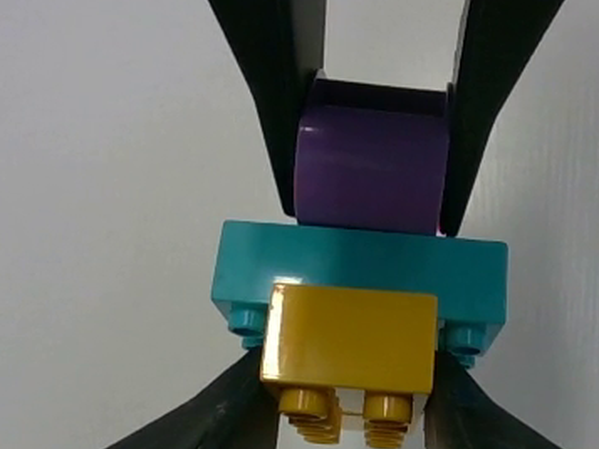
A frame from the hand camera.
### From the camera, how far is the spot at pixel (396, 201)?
roughly 14.0 cm

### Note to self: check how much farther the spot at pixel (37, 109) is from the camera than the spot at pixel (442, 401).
roughly 32.9 cm

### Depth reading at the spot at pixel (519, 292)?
roughly 32.4 cm

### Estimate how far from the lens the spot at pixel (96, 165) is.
roughly 41.2 cm

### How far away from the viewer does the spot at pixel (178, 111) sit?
roughly 41.0 cm

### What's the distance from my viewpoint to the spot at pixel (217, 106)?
roughly 40.5 cm

